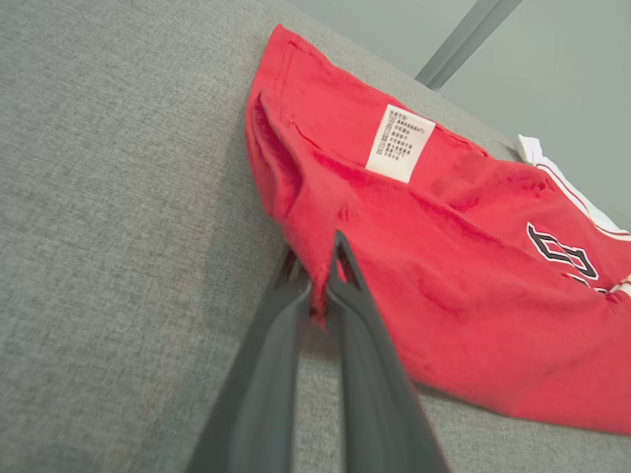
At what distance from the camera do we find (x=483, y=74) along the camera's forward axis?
24.21 inches

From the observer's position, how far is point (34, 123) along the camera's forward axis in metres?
0.117

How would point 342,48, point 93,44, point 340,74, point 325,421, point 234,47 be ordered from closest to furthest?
point 325,421 < point 93,44 < point 234,47 < point 340,74 < point 342,48

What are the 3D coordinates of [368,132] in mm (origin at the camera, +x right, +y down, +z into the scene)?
(32, -64, 203)

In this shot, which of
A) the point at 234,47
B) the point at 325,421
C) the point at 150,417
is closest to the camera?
the point at 150,417

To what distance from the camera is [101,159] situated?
0.122 meters

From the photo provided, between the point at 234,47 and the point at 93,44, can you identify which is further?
the point at 234,47

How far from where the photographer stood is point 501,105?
66.1 centimetres

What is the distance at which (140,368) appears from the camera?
10.1 cm

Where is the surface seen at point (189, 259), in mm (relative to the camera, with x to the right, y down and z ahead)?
(-45, 8, 121)

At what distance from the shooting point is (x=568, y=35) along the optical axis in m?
0.546

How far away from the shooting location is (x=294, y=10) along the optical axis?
0.265m

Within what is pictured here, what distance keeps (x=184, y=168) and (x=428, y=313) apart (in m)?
0.120

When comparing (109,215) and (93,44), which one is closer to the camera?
(109,215)

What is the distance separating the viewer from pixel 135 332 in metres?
0.104

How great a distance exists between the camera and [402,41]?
0.563 meters

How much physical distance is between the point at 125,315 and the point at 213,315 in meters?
0.027

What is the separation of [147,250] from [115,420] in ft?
0.170

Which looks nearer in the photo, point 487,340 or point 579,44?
point 487,340

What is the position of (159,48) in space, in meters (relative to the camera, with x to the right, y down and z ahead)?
(-0.079, -0.096, 0.163)

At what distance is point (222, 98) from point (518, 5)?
1.947ft

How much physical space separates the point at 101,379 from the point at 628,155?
1.012 metres

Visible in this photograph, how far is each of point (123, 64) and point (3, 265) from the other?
4.07 inches
